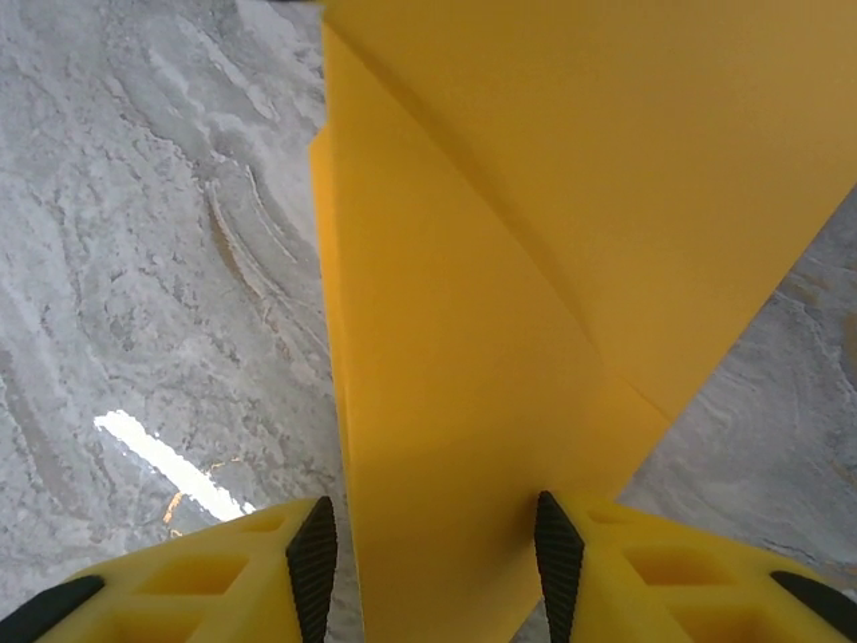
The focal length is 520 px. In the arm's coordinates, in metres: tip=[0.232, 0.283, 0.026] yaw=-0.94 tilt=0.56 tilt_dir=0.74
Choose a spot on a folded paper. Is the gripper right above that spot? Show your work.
Folded paper: pixel (455, 335)
Where the gripper would land: (438, 509)
Error right in the picture ~ 0.005 m
Error up in the picture ~ 0.034 m
Picture right, in the arm's axes = (cos(yaw), sin(yaw)) = (cos(-0.94), sin(-0.94)) = (0.590, -0.808)
Picture up, in the arm's axes = (-sin(yaw), cos(yaw)) = (0.808, 0.590)
Move = error right * picture right + error up * picture up = 0.005 * (0.590, -0.808) + 0.034 * (0.808, 0.590) = (0.030, 0.016) m
Target = tip + move = (0.232, 0.283) + (0.030, 0.016) = (0.262, 0.299) m
Length of the move = sqrt(0.030**2 + 0.016**2) = 0.034 m
Lined up (within 0.02 m)? 0.034 >= 0.02, so no
